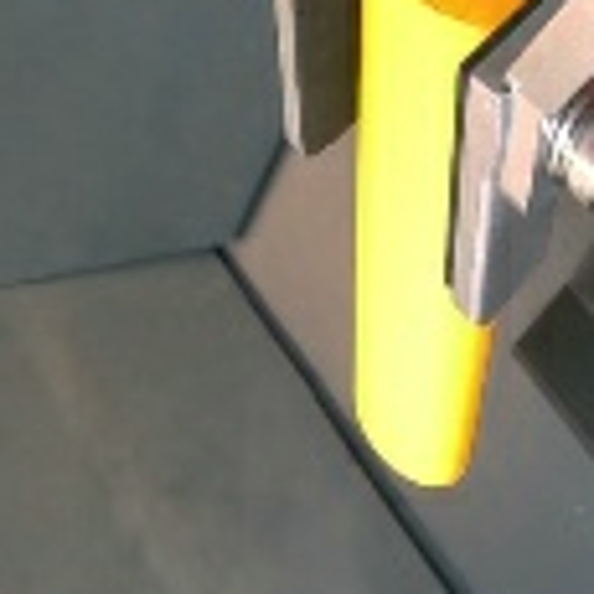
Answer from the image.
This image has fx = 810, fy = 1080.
Tell me: the spot at pixel column 591, row 126 or the spot at pixel column 348, row 266, which is nearer the camera?
the spot at pixel column 591, row 126
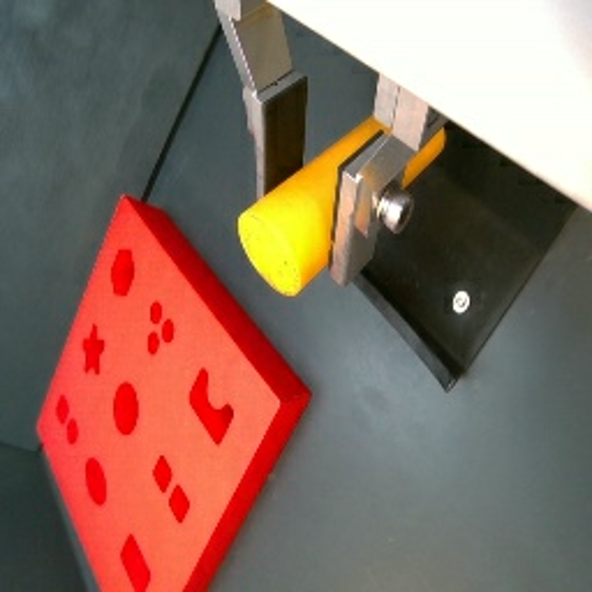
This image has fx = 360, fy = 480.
Tell me: the spot at pixel column 160, row 142 or the spot at pixel column 588, row 371, which is nearer the camera?
the spot at pixel column 588, row 371
